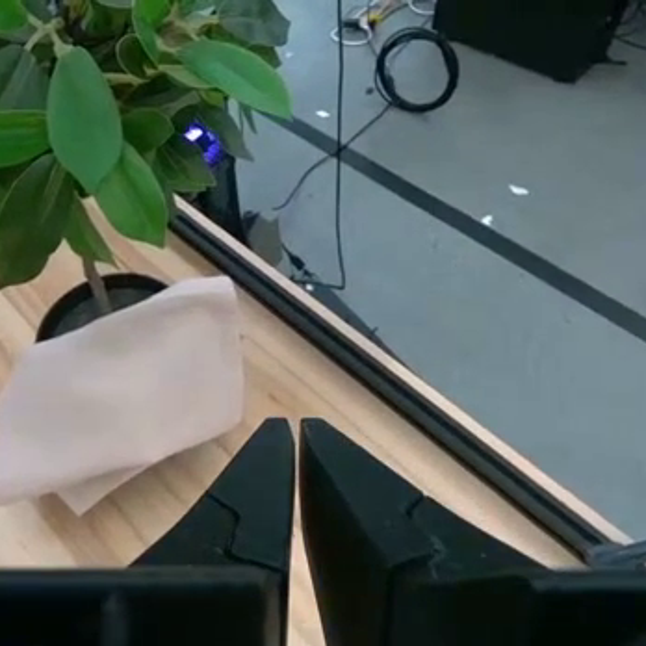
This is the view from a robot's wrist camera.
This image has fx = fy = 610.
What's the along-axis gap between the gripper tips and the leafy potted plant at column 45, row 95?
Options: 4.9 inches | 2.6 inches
4.9 inches
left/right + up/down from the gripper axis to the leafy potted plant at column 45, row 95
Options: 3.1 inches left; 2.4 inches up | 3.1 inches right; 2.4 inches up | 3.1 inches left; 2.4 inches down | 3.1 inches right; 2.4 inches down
3.1 inches left; 2.4 inches up
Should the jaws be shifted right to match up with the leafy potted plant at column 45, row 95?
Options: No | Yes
No
